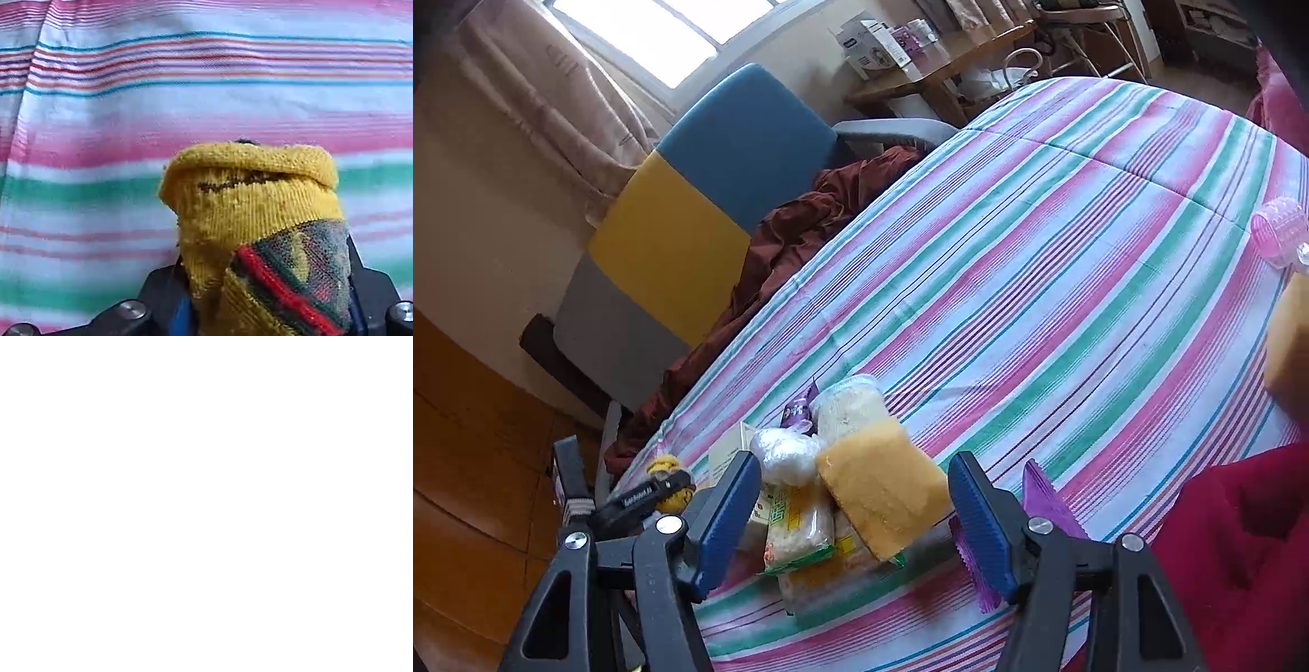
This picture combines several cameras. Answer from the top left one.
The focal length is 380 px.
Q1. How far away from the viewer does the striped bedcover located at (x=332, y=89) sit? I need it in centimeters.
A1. approx. 18.1cm

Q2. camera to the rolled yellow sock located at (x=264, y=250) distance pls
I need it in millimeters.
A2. approx. 84mm

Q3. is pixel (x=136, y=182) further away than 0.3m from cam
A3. no

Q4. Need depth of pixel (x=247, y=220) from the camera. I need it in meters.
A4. approx. 0.089m

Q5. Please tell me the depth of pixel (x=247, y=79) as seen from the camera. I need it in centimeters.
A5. approx. 18.2cm

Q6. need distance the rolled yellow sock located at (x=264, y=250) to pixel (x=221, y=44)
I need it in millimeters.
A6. approx. 135mm

